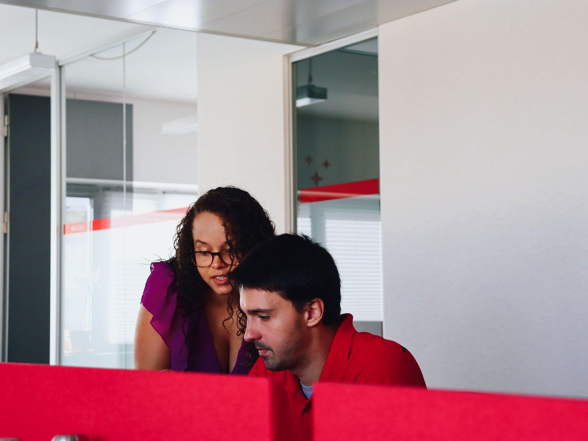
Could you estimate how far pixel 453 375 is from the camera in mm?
3064

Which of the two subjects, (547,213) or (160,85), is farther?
(160,85)

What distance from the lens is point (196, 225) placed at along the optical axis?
2.17 metres

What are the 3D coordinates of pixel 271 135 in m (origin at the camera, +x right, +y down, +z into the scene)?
(-0.12, -0.46, 3.97)

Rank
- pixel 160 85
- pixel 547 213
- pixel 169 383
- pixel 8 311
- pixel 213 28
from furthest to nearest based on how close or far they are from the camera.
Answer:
pixel 8 311
pixel 160 85
pixel 213 28
pixel 547 213
pixel 169 383

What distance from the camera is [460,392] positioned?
82 centimetres

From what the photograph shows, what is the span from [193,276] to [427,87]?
1.52m

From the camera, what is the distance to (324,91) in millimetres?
3780

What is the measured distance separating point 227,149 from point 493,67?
1.74 metres

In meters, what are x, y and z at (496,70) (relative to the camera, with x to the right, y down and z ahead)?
(0.81, -0.60, 2.95)

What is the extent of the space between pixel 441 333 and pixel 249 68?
187 centimetres

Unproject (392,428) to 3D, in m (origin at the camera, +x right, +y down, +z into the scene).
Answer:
(0.11, 0.24, 0.86)

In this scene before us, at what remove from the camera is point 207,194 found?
89.1 inches

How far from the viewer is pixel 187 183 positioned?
15.0 ft

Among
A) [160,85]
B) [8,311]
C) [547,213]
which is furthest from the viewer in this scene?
[8,311]

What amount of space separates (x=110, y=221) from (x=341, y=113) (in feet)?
6.64

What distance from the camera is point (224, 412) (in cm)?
100

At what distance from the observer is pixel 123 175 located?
4.93m

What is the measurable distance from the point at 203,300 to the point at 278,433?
52.6 inches

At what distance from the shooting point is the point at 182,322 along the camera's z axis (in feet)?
7.22

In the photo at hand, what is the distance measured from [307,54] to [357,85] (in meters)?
0.39

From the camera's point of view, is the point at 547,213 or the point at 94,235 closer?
the point at 547,213

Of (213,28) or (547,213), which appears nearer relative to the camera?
(547,213)
